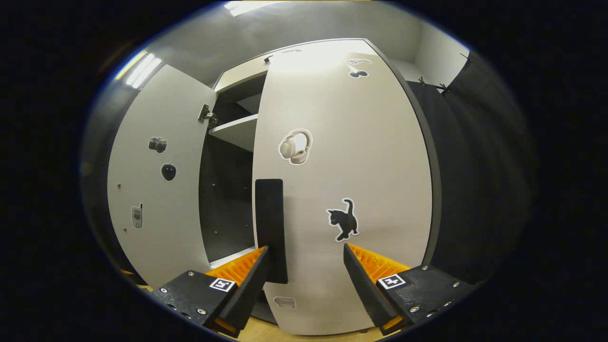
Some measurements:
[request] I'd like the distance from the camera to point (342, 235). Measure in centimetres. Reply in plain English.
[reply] The z-distance from the camera to point (342, 235) is 18.7 centimeters.
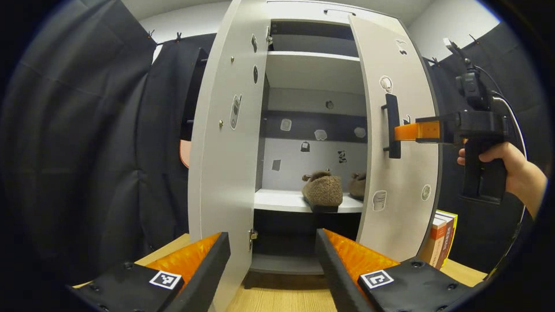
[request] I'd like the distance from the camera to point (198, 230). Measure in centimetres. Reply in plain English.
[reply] The z-distance from the camera to point (198, 230) is 17.6 centimeters.
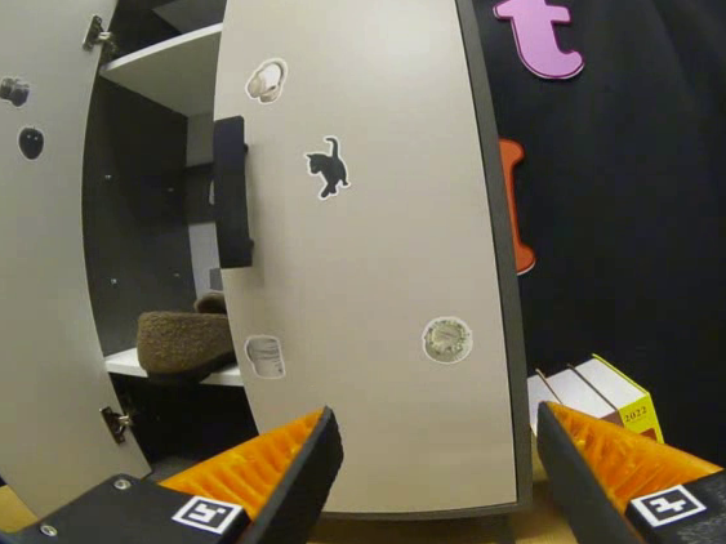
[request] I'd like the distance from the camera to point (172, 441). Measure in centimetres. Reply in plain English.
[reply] The z-distance from the camera to point (172, 441) is 59.3 centimeters.
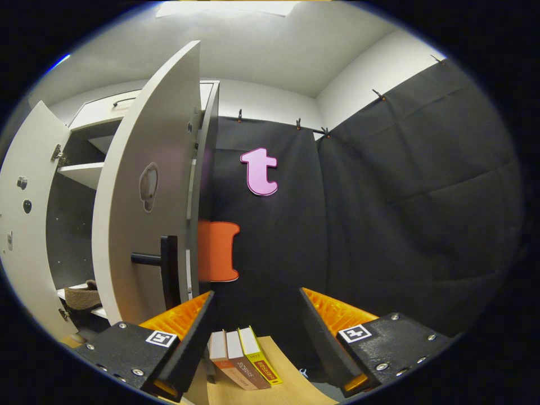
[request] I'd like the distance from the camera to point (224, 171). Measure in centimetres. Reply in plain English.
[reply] The z-distance from the camera to point (224, 171) is 82.7 centimeters.
